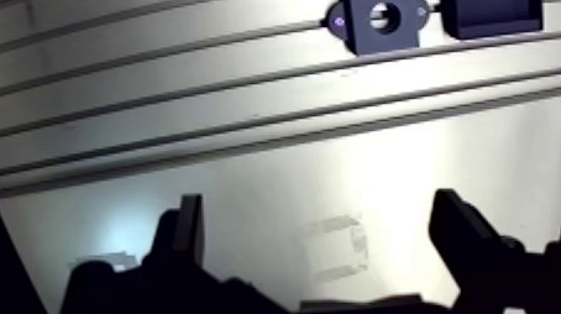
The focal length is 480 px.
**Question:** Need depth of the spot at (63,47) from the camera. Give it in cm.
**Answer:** 47.4 cm from the camera.

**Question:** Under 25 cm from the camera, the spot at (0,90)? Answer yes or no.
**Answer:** No

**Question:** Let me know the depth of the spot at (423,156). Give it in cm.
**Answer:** 57.3 cm or so.

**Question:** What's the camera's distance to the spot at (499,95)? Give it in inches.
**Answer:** Close to 22.2 in.

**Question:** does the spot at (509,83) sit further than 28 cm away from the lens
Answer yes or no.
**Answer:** Yes

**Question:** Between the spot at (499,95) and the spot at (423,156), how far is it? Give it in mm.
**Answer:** That's roughly 132 mm.

